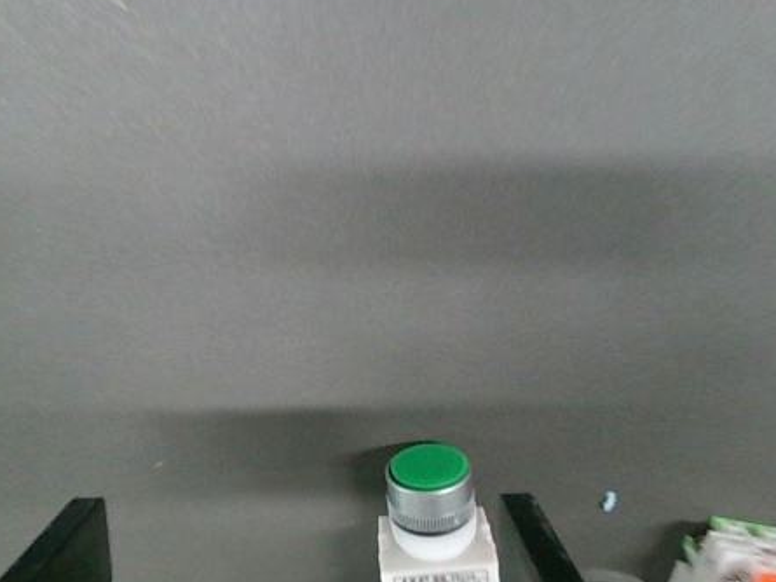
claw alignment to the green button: 1.3 inches to the right, 0.1 inches up
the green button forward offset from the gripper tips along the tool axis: 1.9 inches
